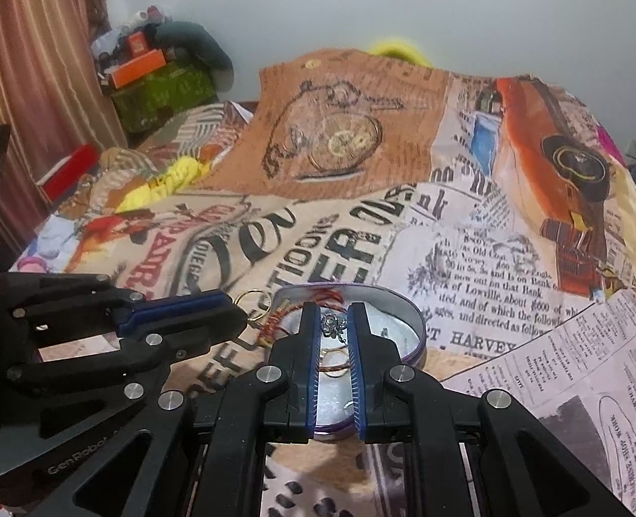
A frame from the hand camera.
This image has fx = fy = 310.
Seen from the camera, of the spot at (95, 180) and the spot at (222, 214) the further one is the spot at (95, 180).
Measured in 3D, the distance from the spot at (179, 111) to the spot at (222, 214) is one hundred thirty-two centimetres.
In the real scene, the spot at (285, 392) and the spot at (95, 180) are separated by one hundred four centimetres, point to point.
Measured from the camera, the farther of the spot at (185, 379) and the spot at (469, 234) is the spot at (469, 234).
The spot at (285, 392) and the spot at (179, 111) differ in depth, and the closer of them is the spot at (285, 392).
The spot at (481, 306) appears at a camera distance of twenty-one centimetres.
The spot at (481, 306) and the spot at (469, 234) are seven centimetres apart.
